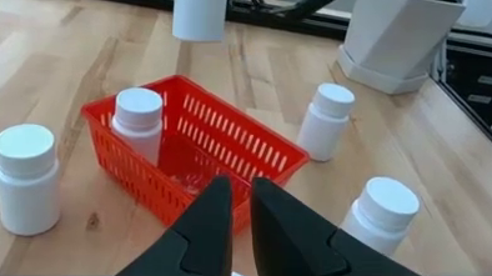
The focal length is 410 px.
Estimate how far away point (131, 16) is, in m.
0.64
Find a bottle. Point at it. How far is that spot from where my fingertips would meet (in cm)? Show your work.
Where the fingertips would meet: pixel (243, 194), depth ~ 11.0 cm
Bottle: pixel (325, 120), depth ~ 38.4 cm
Ahead = object depth - fingertip depth = 38.4 - 11.0 = 27.4 cm
Right of the fingertips ~ 10.3 cm
Down from the fingertips ~ -2.2 cm
Distance = sqrt(ahead**2 + right**2 + down**2) = sqrt(27.4**2 + 10.3**2 + (-2.2)**2) = 29.4 cm
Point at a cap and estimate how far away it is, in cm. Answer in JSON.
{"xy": [25, 140], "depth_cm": 25.4}
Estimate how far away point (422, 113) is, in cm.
53.9
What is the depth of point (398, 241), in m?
0.27
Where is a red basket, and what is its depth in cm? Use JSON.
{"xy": [217, 142], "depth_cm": 37.2}
